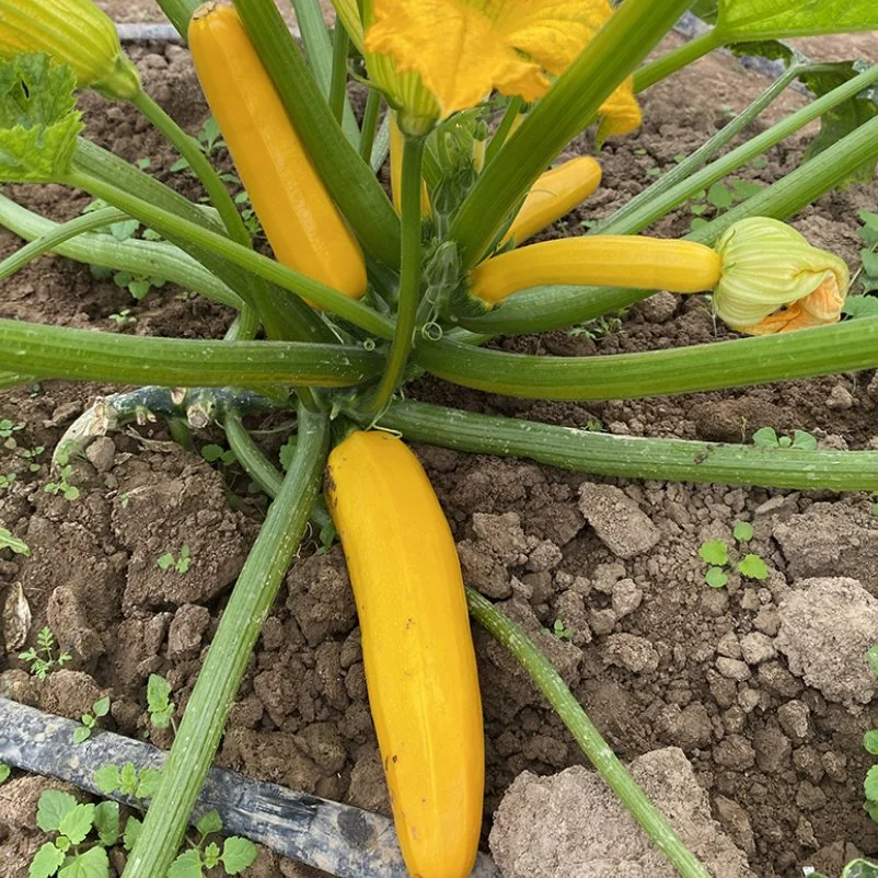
How far is the green stem at (234, 253) from the pale green flower bud at (776, 279)? A rough figure will do. Tell me briefly. -> roughly 10 inches
How far away from the viewer does the pale green flower bud at (776, 279) sit? A rough figure will do. Tell me briefly. -> It's roughly 25 inches from the lens.
Let me know the depth of the green stem at (234, 253). A rough figure will do. Tell me briefly. -> About 24 inches.
So how far away from us is the yellow zucchini at (599, 265) in this picture? A rough figure will do. Tell me briefly. -> I'd say 26 inches.
Need the closer of point (601, 85) and point (749, 753) to the camera. Tell me briefly. -> It's point (601, 85).
